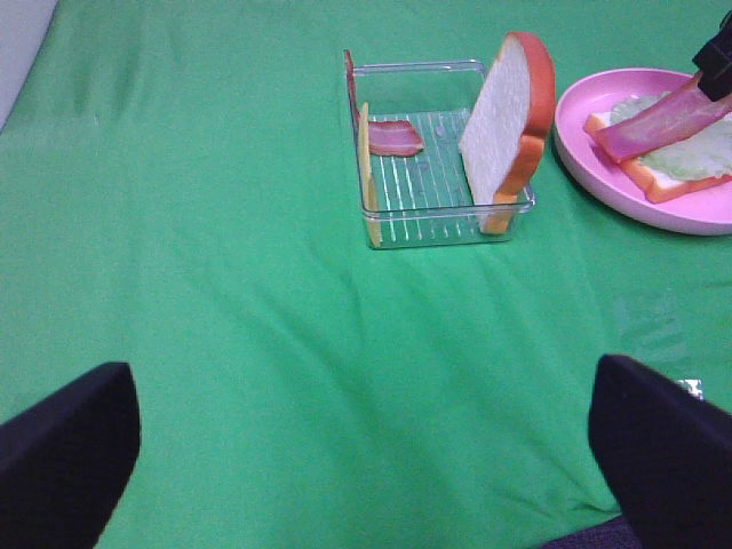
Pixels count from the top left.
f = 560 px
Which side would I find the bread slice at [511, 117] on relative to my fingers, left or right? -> right
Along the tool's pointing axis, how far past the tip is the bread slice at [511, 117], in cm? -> 31.8
